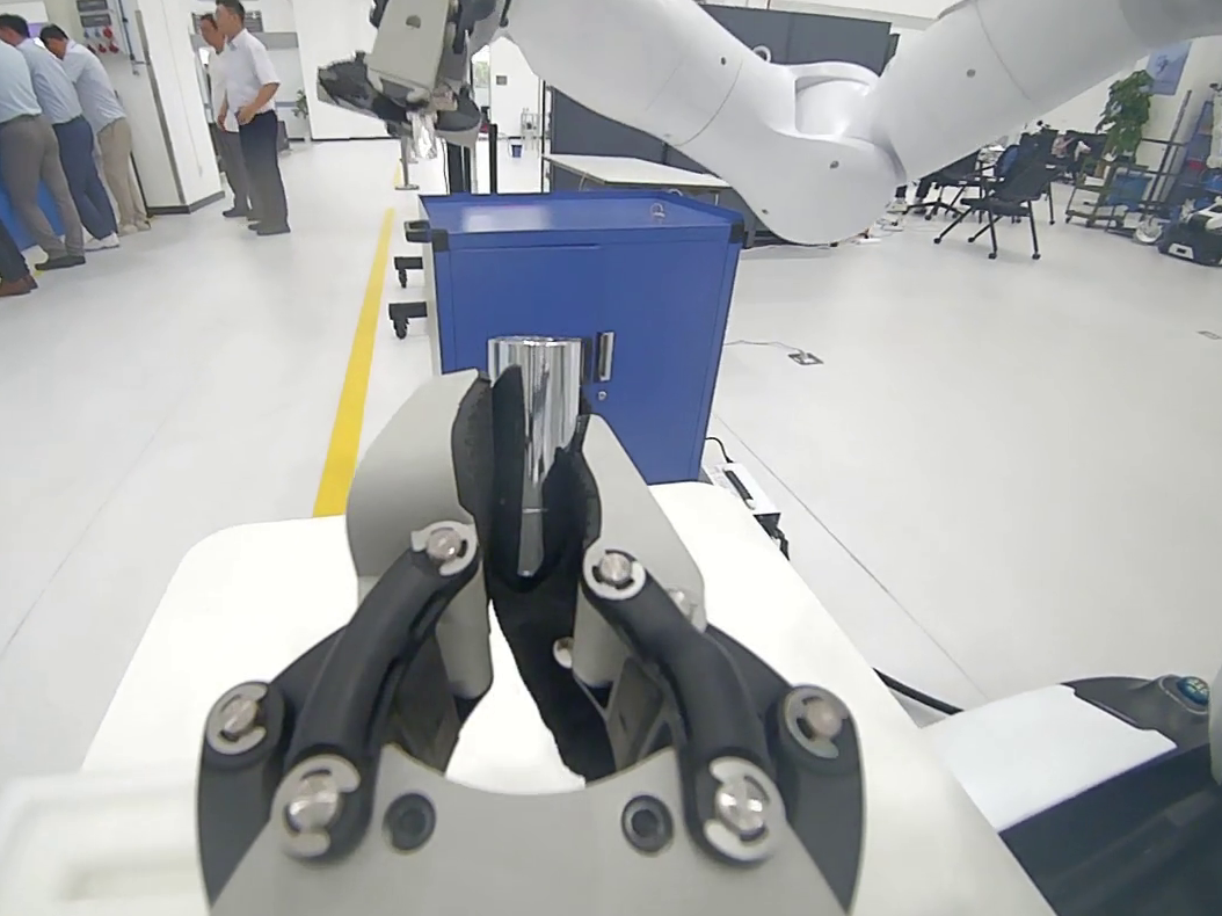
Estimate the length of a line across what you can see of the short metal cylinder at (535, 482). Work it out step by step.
Physical size ≈ 4.8 cm
Opposite edges: (535, 336), (535, 573)
Apparent size = 573 − 336 = 237 px
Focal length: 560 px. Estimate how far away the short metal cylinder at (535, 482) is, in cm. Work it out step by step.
Depth = focal length × physical size ÷ apparent size = 560 × 4.8 ÷ 237 = 11.3 cm
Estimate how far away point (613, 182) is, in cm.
189.3
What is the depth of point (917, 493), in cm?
166.2
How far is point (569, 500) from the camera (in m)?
0.108
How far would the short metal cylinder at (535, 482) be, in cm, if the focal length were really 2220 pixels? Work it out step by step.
Depth = focal length × physical size ÷ apparent size = 2220 × 4.8 ÷ 237 = 45.0 cm
